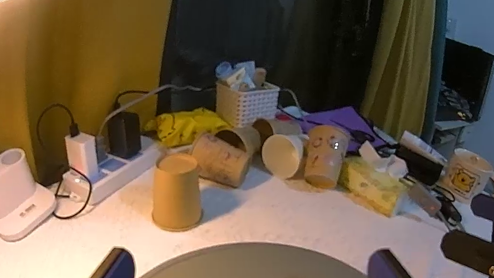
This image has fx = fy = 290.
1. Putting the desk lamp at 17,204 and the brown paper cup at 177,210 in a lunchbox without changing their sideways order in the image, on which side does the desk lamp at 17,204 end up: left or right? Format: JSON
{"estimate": "left"}
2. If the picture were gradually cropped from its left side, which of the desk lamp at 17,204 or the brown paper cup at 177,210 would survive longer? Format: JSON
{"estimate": "the brown paper cup"}
